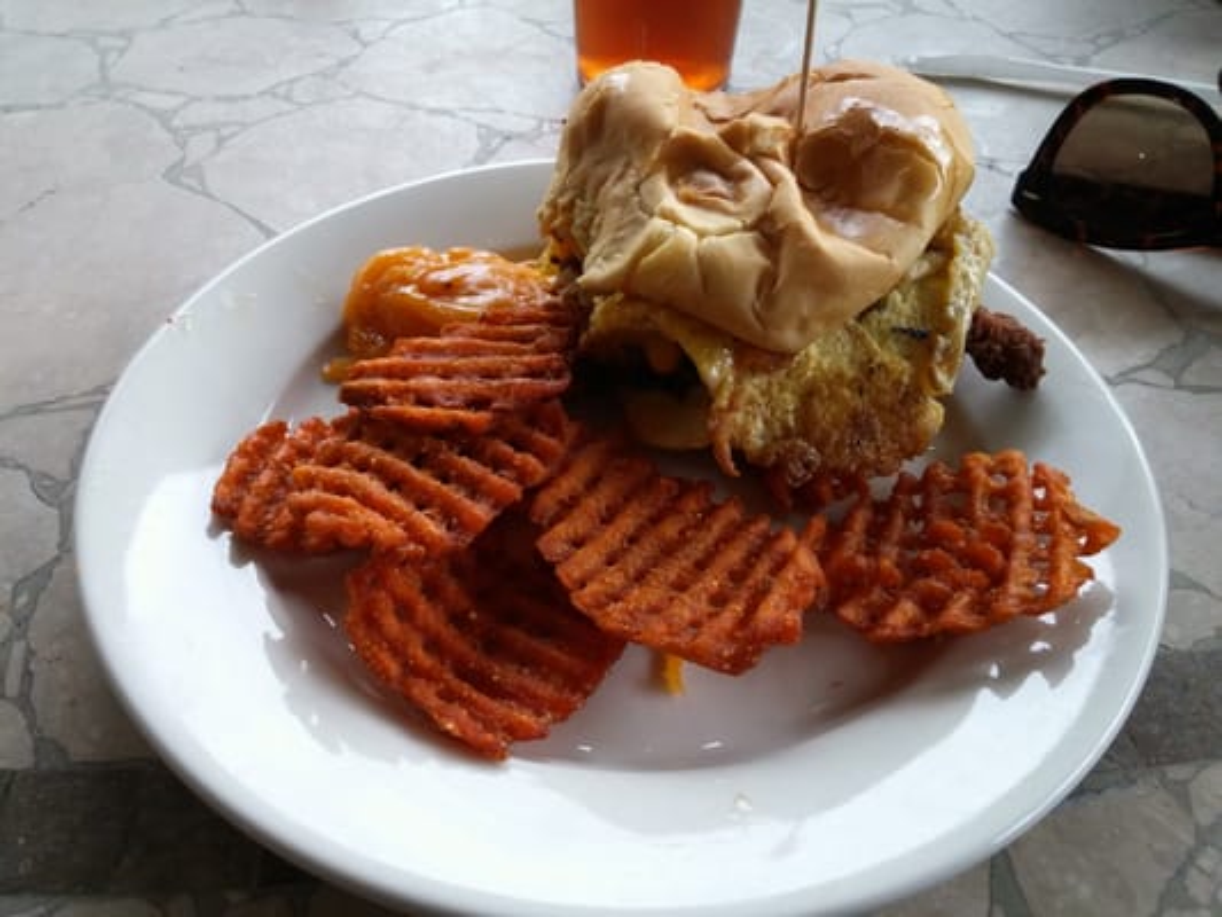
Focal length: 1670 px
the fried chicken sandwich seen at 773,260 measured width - 11.0 centimeters
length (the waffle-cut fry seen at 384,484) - 7.8 centimeters
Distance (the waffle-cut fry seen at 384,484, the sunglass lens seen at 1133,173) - 30.1 centimeters
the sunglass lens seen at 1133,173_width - 5.0 centimeters
